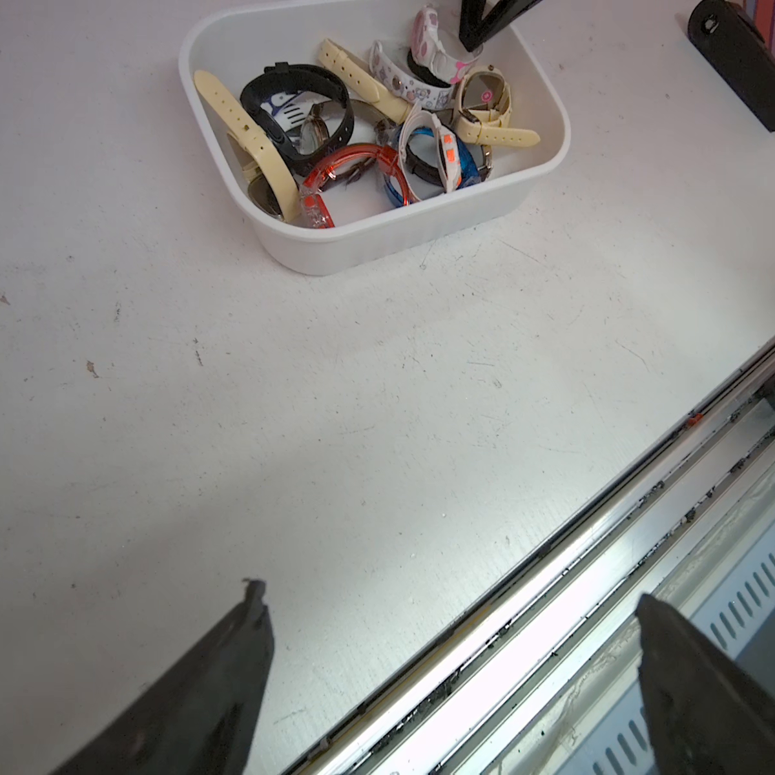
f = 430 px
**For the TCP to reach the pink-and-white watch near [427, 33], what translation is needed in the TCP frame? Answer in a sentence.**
The pink-and-white watch near [427, 33] is 0.6 inches left, 6.2 inches up and 12.9 inches forward.

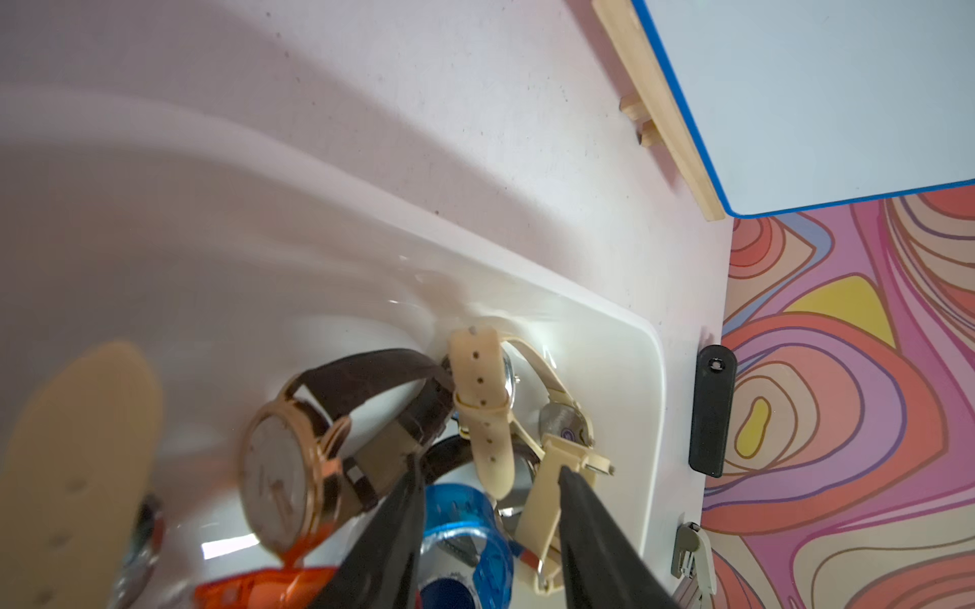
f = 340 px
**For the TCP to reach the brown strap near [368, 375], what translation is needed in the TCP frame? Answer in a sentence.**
The brown strap near [368, 375] is 1.4 inches left, 0.9 inches up and 0.8 inches forward.

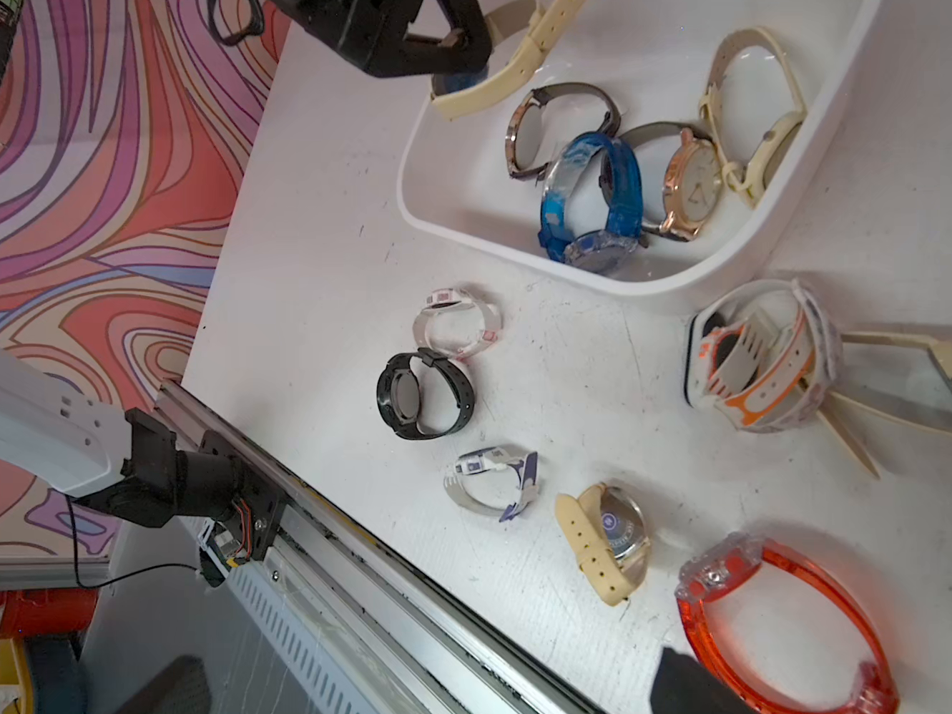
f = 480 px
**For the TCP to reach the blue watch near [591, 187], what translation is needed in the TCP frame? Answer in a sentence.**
The blue watch near [591, 187] is 3.8 inches right, 2.6 inches up and 11.2 inches forward.

